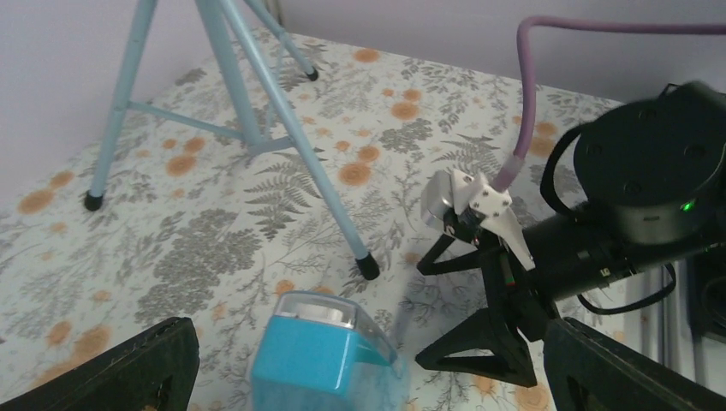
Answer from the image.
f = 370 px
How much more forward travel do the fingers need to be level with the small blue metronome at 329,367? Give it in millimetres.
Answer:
approximately 31 mm
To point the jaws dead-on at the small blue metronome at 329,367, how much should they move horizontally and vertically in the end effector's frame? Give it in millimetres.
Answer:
left: 16 mm / down: 46 mm
